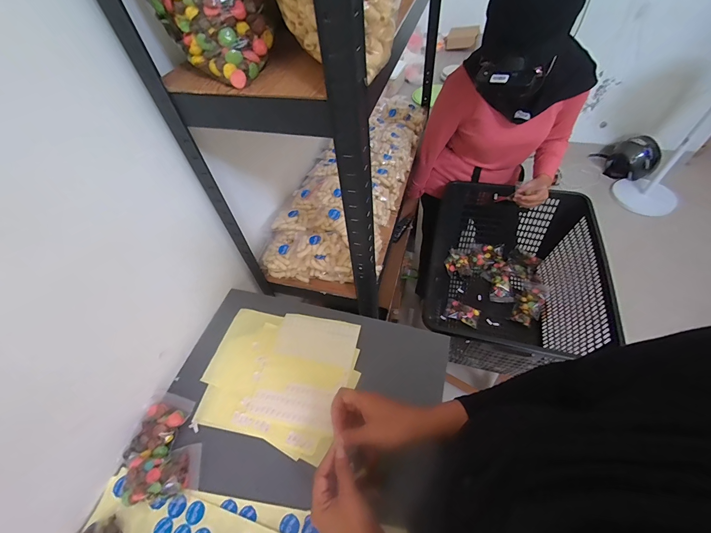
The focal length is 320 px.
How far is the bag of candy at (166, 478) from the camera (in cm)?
51.2
